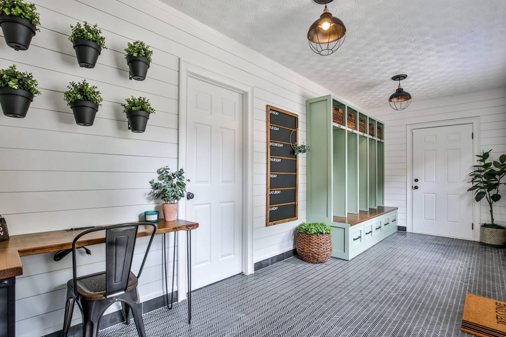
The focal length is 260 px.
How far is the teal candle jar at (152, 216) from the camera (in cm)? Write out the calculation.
Edges: (144, 216), (159, 216)
True size ≈ 12.0 cm
Apparent size = 159 - 144 = 15 px
Distance from the camera = focal length × true size / apparent size = 260 × 12.0 / 15 = 208.0 cm
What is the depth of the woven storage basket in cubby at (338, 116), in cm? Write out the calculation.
Edges: (338, 106), (338, 124)
True size ≈ 25.9 cm
Apparent size = 124 - 106 = 18 px
Distance from the camera = focal length × true size / apparent size = 260 × 25.9 / 18 = 374.1 cm
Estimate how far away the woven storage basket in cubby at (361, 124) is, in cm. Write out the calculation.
Edges: (362, 118), (362, 132)
True size ≈ 25.4 cm
Apparent size = 132 - 118 = 14 px
Distance from the camera = focal length × true size / apparent size = 260 × 25.4 / 14 = 471.7 cm
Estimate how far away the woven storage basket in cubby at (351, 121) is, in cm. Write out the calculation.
Edges: (351, 112), (351, 128)
True size ≈ 25.8 cm
Apparent size = 128 - 112 = 16 px
Distance from the camera = focal length × true size / apparent size = 260 × 25.8 / 16 = 419.2 cm
